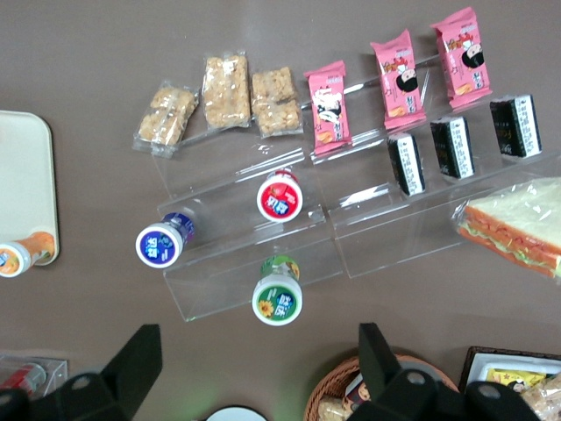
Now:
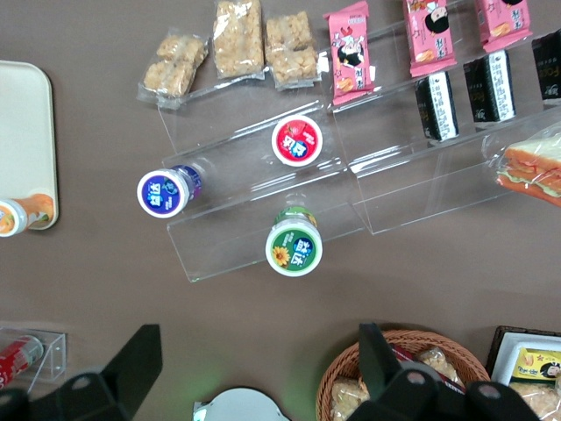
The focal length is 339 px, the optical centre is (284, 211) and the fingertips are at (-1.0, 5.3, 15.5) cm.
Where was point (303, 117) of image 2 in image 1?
[286, 174]
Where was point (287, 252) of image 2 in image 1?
[271, 305]
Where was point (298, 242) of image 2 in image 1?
[281, 296]
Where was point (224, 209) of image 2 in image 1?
[216, 256]
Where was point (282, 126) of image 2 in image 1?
[266, 188]
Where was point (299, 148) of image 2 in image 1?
[281, 207]
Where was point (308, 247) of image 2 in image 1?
[290, 301]
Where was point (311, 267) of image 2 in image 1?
[293, 316]
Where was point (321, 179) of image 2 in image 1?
[303, 230]
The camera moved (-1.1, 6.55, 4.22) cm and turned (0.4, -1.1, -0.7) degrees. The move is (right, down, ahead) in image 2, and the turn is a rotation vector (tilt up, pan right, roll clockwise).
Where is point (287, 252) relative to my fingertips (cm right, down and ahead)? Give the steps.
Same point in image 1: (271, 305)
Lens distortion: small
Without the rotation = (271, 305) rotated by (-0.4, 1.1, 0.7) degrees = (276, 307)
Parallax in y = 307 - 252 = 55 px
Pixels from centre = 307 - 211 = 96 px
Depth = (focal length * move down - pixels from centre * move ahead) / parallax = (339 * 6.55 - 96 * 4.22) / 55 = (2220.45 - 405.12) / 55 = 1815.33 / 55 = 33.0 cm
Right of the camera = (x - centre x) * depth / focal length = (287 - 284) * 33.0 / 339 = 0.3 cm
Down from the camera = (y - centre y) * depth / focal length = (252 - 211) * 33.0 / 339 = 4.0 cm
Offset = (right, down, depth) - fingertips = (0.3, 4.0, 33.0) - (-1.0, 5.3, 15.5) = (1.3, -1.3, 17.5) cm
Would the fingertips close on that exact spot? no
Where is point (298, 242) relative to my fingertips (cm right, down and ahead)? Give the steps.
Same point in image 1: (281, 296)
Lens distortion: small
Without the rotation = (281, 296) rotated by (-0.4, 1.1, 0.7) degrees = (286, 299)
Parallax in y = 299 - 242 = 57 px
Pixels from centre = 299 - 211 = 88 px
Depth = (focal length * move down - pixels from centre * move ahead) / parallax = (339 * 6.55 - 88 * 4.22) / 57 = (2220.45 - 371.36) / 57 = 1849.09 / 57 = 32.4 cm
Right of the camera = (x - centre x) * depth / focal length = (298 - 284) * 32.4 / 339 = 1.3 cm
Down from the camera = (y - centre y) * depth / focal length = (242 - 211) * 32.4 / 339 = 3.0 cm
Offset = (right, down, depth) - fingertips = (1.3, 3.0, 32.4) - (-1.0, 5.3, 15.5) = (2.3, -2.3, 16.9) cm
Would the fingertips close on that exact spot? no
